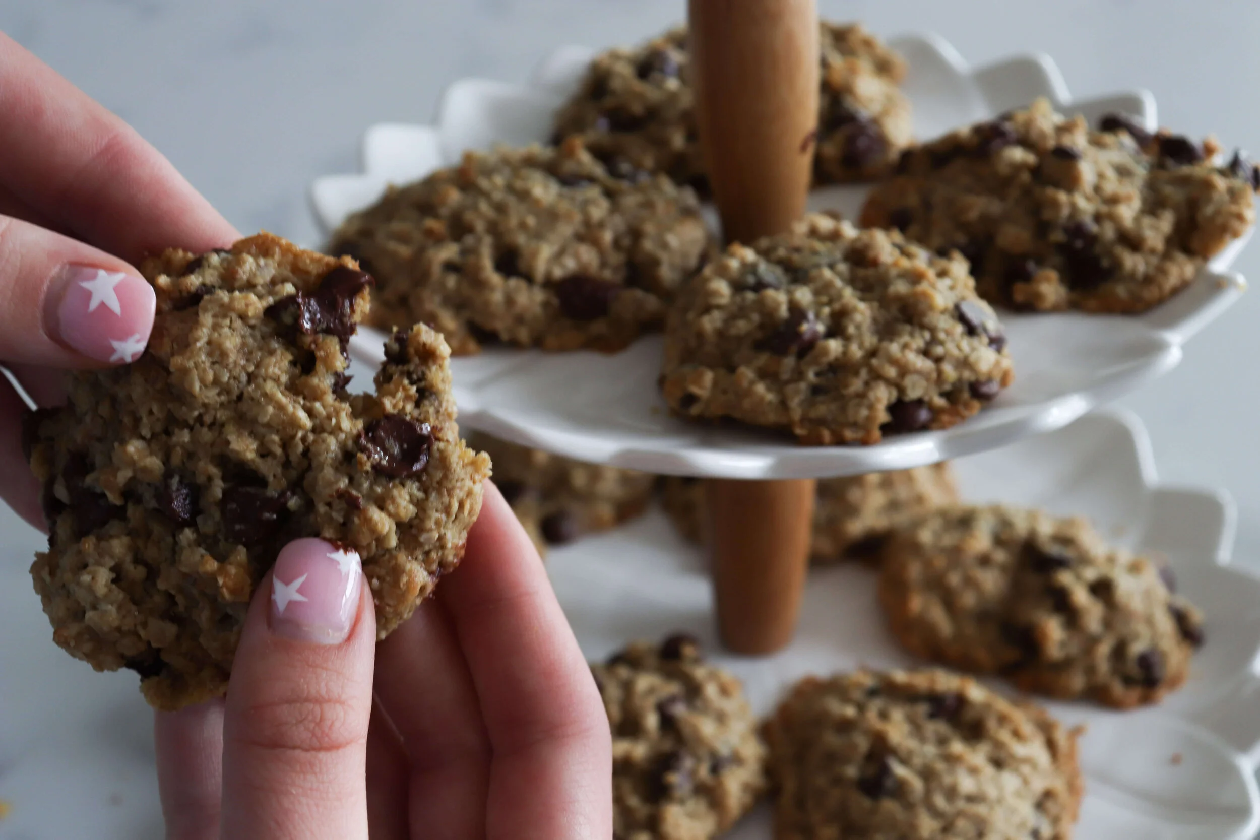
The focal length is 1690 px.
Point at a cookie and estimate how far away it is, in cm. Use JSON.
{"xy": [242, 465], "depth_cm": 27.2}
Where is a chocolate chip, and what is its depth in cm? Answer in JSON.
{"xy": [321, 306], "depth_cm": 27.4}
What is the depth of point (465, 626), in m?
0.333
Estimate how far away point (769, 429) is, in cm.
32.4
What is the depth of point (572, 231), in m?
0.366
